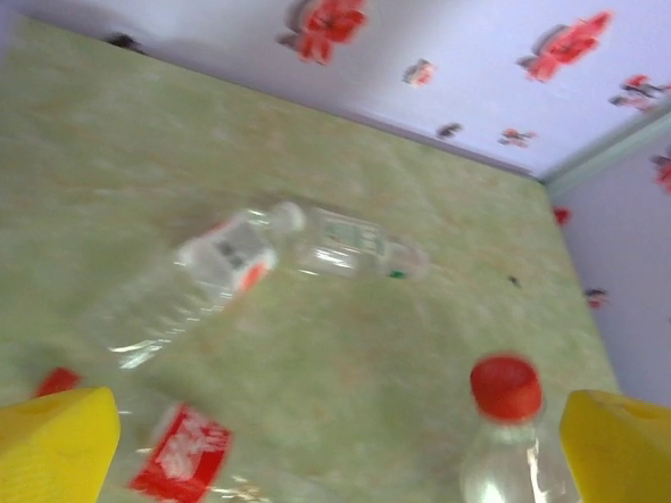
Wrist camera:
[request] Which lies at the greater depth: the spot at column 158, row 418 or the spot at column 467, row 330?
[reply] The spot at column 467, row 330
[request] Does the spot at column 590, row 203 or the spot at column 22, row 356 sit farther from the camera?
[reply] The spot at column 590, row 203
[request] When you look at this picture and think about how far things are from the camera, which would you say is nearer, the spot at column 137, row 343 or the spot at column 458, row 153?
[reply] The spot at column 137, row 343
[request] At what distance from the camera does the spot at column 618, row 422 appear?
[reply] 7.6 centimeters
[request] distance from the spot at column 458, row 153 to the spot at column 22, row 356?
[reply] 68.2 centimeters
